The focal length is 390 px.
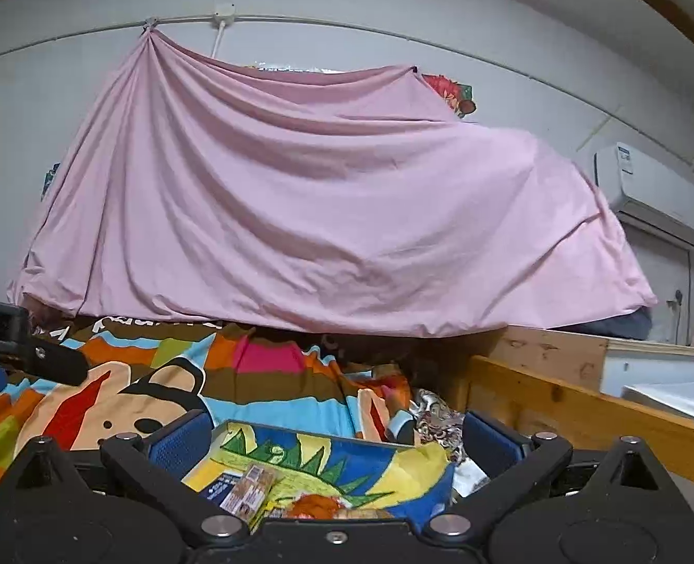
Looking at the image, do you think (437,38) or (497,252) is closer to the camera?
(497,252)

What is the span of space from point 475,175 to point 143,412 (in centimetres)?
77.3

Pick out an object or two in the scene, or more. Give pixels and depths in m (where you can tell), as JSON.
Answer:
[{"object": "red label", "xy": [317, 505], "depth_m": 0.372}, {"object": "clear-wrapped biscuit bar", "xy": [252, 489]}, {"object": "air conditioner", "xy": [656, 189], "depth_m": 1.185}]

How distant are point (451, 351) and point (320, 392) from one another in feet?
1.195

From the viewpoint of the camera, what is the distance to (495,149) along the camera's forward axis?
79.1 centimetres

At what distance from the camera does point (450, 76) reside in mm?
1263

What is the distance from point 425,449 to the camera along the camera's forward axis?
50.8 centimetres

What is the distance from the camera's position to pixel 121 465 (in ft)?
0.213

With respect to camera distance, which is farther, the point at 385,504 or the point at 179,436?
the point at 385,504

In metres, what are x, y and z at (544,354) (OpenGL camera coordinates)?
(0.326, -0.112, -0.577)

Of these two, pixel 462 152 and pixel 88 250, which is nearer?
pixel 462 152

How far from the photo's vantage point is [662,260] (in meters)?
1.370

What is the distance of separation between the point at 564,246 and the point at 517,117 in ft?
2.694

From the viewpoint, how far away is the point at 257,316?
2.535ft

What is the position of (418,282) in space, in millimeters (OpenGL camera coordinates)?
(141, 1, -759)

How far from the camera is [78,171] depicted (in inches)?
34.74

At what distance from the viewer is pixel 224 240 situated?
85.2 cm

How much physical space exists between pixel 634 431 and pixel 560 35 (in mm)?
1820
